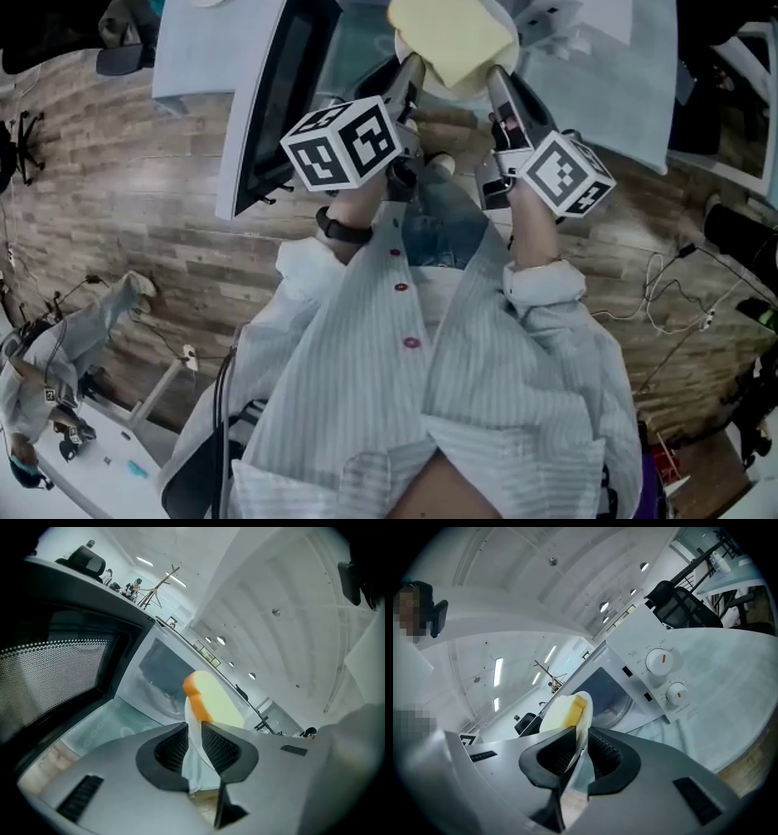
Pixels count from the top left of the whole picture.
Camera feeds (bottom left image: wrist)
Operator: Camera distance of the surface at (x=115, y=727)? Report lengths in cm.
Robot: 17.8 cm.
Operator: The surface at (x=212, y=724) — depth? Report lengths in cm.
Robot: 9.6 cm.
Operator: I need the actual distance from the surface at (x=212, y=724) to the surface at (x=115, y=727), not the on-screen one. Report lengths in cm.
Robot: 25.2 cm.
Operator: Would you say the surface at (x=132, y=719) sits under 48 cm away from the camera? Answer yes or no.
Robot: Yes.
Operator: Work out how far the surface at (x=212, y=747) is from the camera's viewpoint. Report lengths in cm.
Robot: 8.6 cm.
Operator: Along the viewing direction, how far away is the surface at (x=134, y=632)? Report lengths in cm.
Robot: 13.4 cm.
